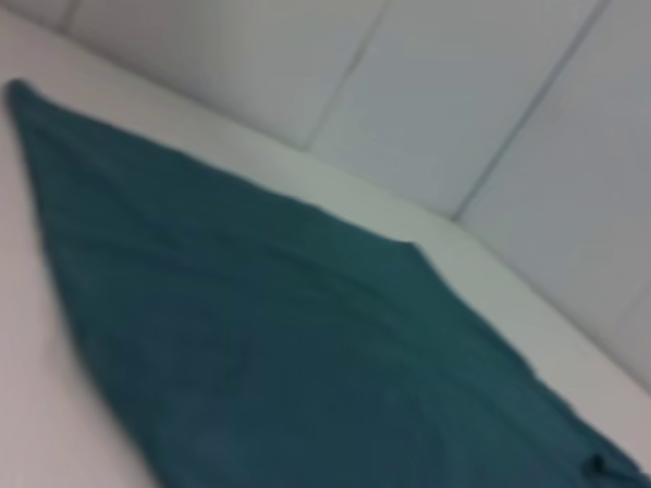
### What's the z-distance of the point at [297, 383] from the camera, in inches?
The z-distance from the camera to the point at [297, 383] is 16.2 in.

### Tell me how far into the scene the point at [308, 46] sits, measured from the camera. In inches, please.
Relative to the camera, the point at [308, 46] sits at a depth of 39.6 in.

### need distance the point at [470, 265] to the point at [297, 383]
In inches, please.
From the point at [470, 265] to the point at [297, 383] it is 26.4 in.

### Need to know the nearer one: the point at [494, 73] or the point at [591, 374].
The nearer to the camera, of the point at [494, 73] and the point at [591, 374], is the point at [591, 374].

### Find the depth of the point at [395, 175]. In inches, please.
The distance between the camera and the point at [395, 175] comes out to 46.9 in.

### In this image, is the point at [470, 265] over 76 in away from the camera? (yes/no)
no

### Find the distance between the point at [555, 423] and the camera. In inches, please.
The point at [555, 423] sits 23.8 in from the camera.

